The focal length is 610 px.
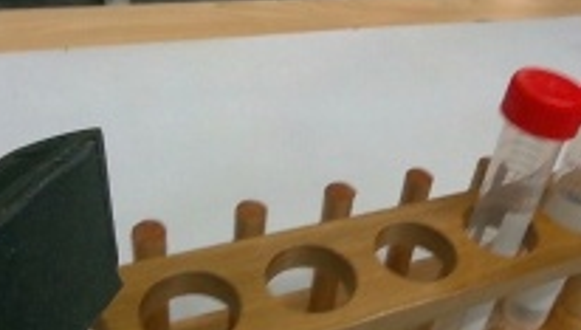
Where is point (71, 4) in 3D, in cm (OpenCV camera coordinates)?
(-60.5, -45.1, 175.7)

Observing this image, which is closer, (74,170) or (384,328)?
(74,170)

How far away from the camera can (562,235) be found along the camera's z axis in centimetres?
17.6

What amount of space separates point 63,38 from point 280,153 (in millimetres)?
200

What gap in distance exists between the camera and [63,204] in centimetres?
7.7

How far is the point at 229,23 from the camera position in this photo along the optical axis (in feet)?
1.572

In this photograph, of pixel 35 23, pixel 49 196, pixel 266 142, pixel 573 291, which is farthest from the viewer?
pixel 35 23

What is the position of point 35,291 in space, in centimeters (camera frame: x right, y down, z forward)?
(-2.8, 1.4, 7.2)

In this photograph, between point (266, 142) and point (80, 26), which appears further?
point (80, 26)

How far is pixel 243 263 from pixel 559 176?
0.095 metres

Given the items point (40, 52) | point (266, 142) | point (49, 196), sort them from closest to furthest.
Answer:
point (49, 196)
point (266, 142)
point (40, 52)

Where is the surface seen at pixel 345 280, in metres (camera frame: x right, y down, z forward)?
(0.015, 0.030, 0.163)

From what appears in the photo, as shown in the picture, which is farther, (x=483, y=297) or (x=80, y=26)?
(x=80, y=26)

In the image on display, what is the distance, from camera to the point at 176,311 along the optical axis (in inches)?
9.74

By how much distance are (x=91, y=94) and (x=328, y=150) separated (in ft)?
0.451

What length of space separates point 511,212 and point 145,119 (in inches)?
8.97

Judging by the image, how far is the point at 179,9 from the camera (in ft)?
1.607

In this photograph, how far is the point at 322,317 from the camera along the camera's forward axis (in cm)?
14.7

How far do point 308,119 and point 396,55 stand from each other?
0.359 ft

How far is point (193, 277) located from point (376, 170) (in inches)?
7.37

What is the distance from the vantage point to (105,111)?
0.345 m

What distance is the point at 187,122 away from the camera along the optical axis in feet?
1.126

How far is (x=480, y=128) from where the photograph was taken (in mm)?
369
